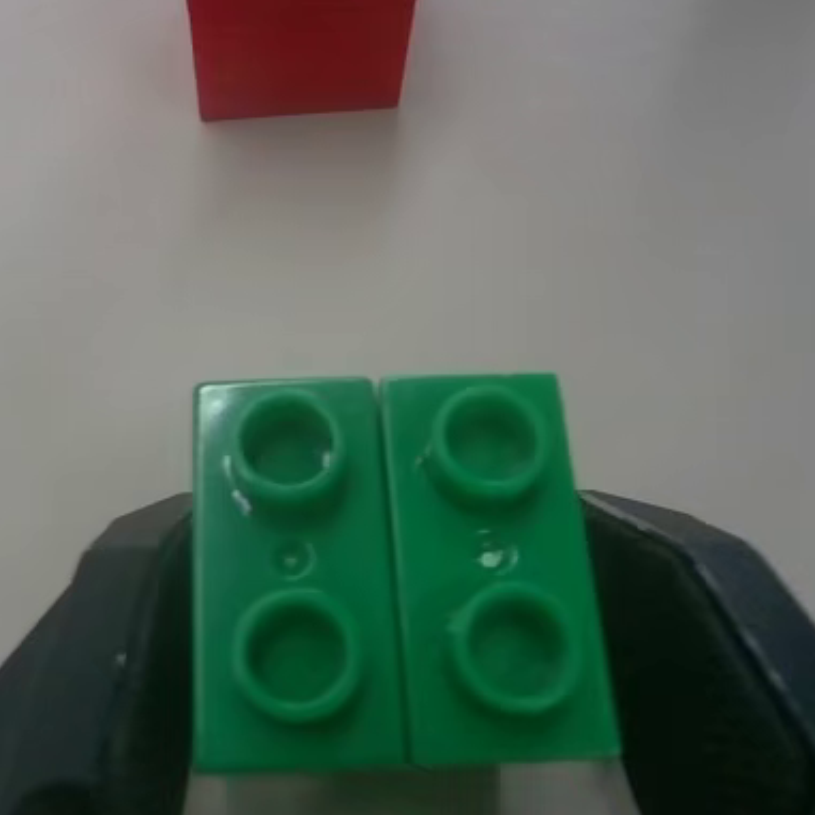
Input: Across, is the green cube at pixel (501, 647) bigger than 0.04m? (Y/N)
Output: N
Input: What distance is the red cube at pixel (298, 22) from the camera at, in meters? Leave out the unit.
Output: 0.120
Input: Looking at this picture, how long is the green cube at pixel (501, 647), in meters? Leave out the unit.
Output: 0.034
